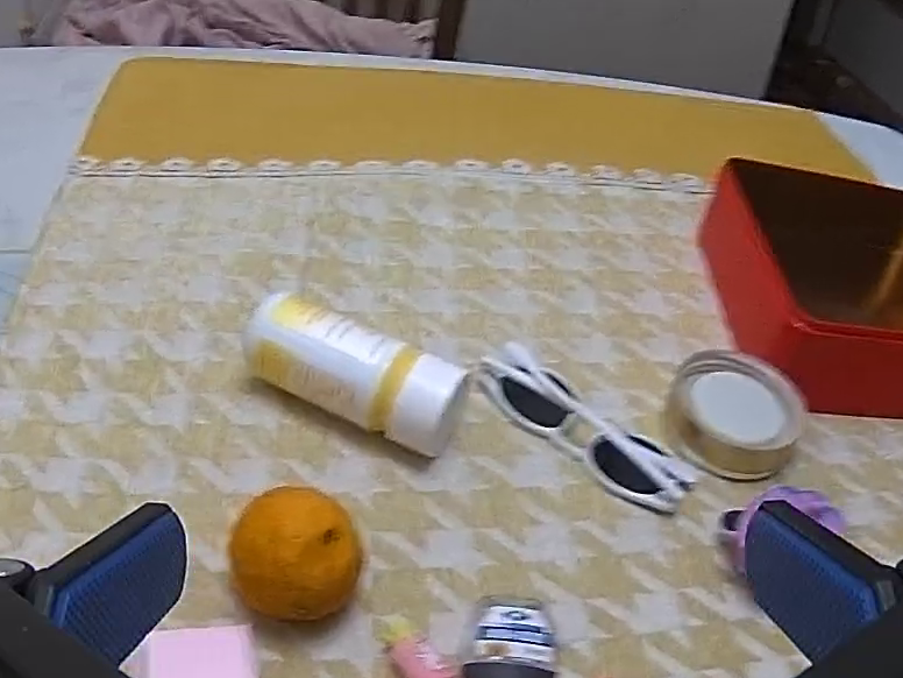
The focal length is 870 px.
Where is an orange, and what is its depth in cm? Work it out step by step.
Location: (297, 555)
Endpoints: (229, 553), (362, 553)
Size in pixels = 362 − 229 = 133 px
True size ≈ 5.2 cm
Distance from the camera = focal length × true size / size in pixels = 870 × 5.2 / 133 = 34.0 cm
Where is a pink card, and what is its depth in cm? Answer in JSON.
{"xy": [199, 670], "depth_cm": 30.7}
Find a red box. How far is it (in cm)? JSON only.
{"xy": [839, 281], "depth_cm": 61.5}
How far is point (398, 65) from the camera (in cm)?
76.4
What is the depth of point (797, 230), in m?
0.626
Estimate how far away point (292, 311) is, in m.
0.423
